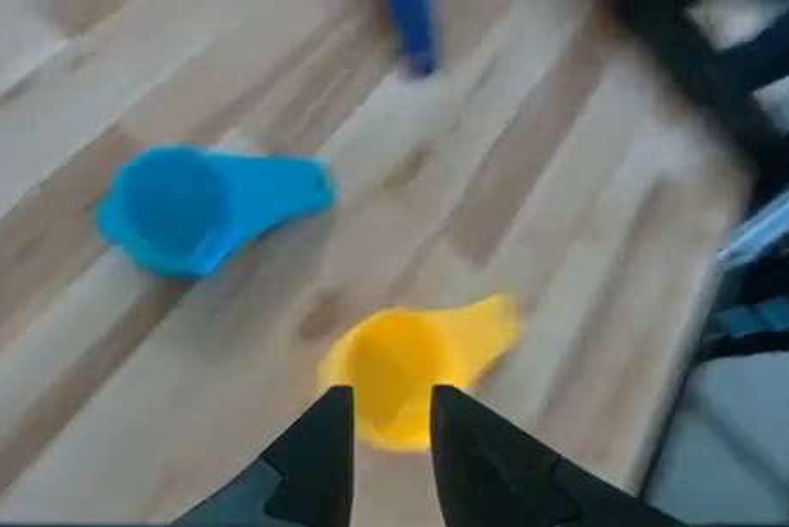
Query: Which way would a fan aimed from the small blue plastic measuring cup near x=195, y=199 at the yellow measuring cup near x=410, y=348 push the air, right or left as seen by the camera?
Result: right
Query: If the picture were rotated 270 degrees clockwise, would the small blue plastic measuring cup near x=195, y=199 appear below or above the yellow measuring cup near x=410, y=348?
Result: below
